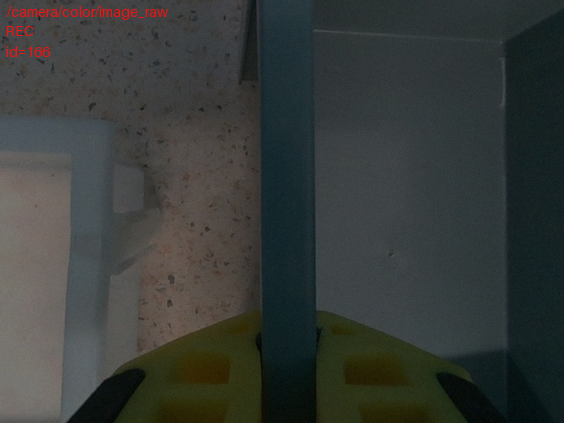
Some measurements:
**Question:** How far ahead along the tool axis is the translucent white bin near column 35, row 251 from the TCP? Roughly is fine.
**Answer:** The translucent white bin near column 35, row 251: 7 centimeters.

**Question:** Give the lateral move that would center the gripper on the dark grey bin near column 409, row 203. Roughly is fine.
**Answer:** 6 centimeters to the right, roughly.

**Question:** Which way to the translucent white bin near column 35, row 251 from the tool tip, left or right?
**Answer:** I'd say left.

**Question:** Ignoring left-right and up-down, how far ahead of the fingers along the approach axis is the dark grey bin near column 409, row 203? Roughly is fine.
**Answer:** I'd say 10 centimeters.

